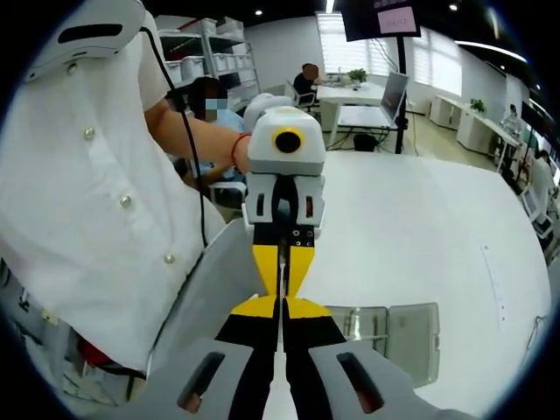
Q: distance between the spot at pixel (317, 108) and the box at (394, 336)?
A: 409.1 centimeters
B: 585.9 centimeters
A

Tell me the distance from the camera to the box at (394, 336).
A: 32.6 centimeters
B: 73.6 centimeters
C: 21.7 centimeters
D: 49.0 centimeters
C

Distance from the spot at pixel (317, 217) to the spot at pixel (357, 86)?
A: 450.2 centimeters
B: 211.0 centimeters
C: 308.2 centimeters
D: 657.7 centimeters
C

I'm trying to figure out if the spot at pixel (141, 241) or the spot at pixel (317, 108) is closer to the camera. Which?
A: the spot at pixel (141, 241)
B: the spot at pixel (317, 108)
A

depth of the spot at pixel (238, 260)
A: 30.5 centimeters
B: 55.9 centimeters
A

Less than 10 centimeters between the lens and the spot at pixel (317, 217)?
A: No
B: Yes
A

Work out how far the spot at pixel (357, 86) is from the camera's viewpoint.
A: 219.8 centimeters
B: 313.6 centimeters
A

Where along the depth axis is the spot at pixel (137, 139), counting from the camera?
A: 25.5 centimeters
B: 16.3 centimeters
B

